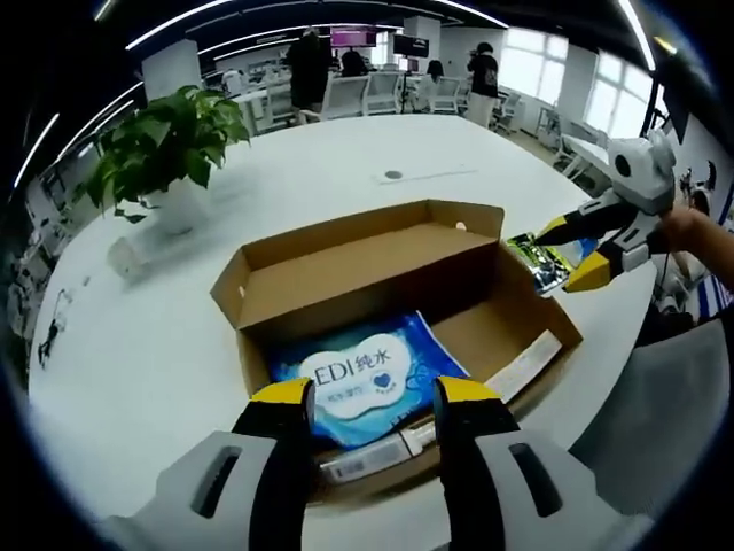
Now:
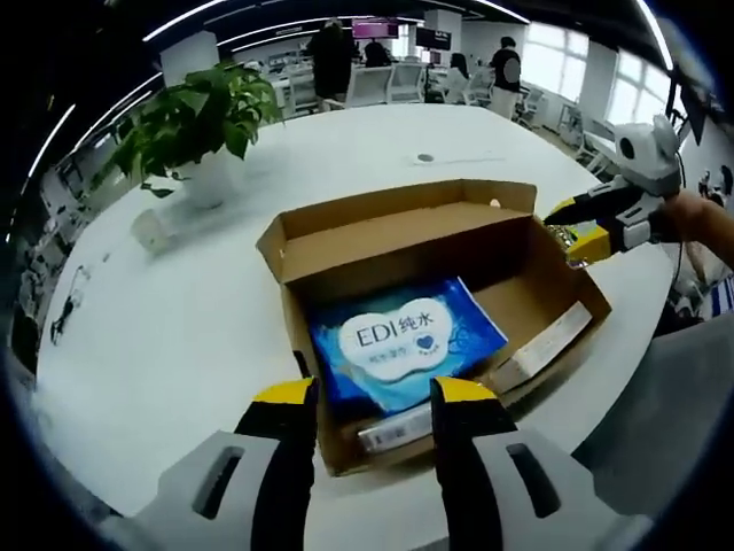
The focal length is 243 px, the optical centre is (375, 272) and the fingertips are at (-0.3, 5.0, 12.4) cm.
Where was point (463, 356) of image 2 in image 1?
[421, 393]
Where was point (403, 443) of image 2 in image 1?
[362, 476]
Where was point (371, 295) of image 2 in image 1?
[330, 332]
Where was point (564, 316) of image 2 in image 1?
[532, 346]
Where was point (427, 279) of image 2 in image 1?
[388, 313]
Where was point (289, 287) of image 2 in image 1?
[245, 333]
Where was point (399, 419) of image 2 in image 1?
[359, 453]
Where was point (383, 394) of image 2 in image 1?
[343, 430]
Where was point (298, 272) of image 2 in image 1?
[255, 317]
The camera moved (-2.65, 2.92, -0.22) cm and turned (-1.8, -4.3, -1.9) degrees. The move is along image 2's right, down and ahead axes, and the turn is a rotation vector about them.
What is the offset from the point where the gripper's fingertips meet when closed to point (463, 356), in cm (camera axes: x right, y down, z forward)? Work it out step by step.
Same point in image 1: (421, 393)
Lens distortion: too large to triangulate
Estimated depth: about 20.5 cm
Right of the camera: about 8.2 cm
Down from the camera: about 7.8 cm
Offset = (right, down, depth) - fingertips = (8.2, 7.8, 20.5) - (-0.3, 5.0, 12.4) = (8.5, 2.8, 8.1) cm
Would the fingertips close on that exact spot? no
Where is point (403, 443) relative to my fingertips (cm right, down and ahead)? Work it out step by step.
Same point in image 1: (362, 476)
Lens distortion: too large to triangulate
Estimated depth: about 16.0 cm
Right of the camera: about 2.3 cm
Down from the camera: about 13.8 cm
Offset = (right, down, depth) - fingertips = (2.3, 13.8, 16.0) - (-0.3, 5.0, 12.4) = (2.6, 8.8, 3.6) cm
Would the fingertips close on that exact spot? no
